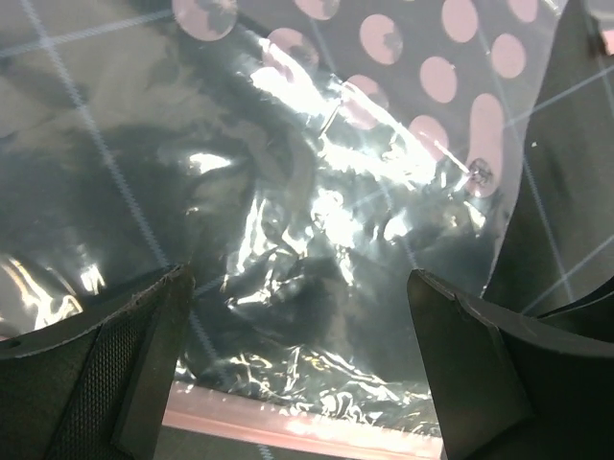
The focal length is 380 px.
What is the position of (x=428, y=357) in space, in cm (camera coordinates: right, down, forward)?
(4.1, 4.3, 12.7)

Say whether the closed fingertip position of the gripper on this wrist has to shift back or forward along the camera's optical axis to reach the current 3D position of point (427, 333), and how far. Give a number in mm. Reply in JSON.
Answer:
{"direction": "back", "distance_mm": 21}

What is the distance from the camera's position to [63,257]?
0.137m

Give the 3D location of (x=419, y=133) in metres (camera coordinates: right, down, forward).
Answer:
(0.060, -0.053, 0.201)

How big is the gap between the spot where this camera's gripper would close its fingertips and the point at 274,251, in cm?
2.5

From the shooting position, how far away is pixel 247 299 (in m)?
0.164

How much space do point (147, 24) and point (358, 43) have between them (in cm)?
9.8

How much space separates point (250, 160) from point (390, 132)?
7.6cm

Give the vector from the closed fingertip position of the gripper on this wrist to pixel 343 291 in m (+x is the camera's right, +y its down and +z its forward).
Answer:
(0.021, 0.011, 0.033)

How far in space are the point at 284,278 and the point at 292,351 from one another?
0.110 feet

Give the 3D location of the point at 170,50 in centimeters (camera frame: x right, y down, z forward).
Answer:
(-5.6, -7.4, 15.3)

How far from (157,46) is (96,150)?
0.049 meters

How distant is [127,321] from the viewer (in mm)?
95

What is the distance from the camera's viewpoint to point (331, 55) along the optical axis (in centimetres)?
18.2

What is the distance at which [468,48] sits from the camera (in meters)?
0.216

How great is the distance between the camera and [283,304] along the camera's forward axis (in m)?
0.171

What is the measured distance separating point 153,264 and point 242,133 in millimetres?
66

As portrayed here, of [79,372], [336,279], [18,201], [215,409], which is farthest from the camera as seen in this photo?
[336,279]

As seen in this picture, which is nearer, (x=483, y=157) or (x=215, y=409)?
(x=215, y=409)

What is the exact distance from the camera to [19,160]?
132mm

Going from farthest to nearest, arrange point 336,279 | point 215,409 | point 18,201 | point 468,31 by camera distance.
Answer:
1. point 468,31
2. point 336,279
3. point 215,409
4. point 18,201

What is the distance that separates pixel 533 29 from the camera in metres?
0.238

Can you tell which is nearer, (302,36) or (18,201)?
(18,201)

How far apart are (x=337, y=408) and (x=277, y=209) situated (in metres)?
0.100

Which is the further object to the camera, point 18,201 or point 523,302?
point 523,302

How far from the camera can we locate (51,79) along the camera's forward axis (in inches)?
5.37

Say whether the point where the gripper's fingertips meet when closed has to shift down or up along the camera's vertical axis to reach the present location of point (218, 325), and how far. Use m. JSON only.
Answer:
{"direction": "down", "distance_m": 0.021}
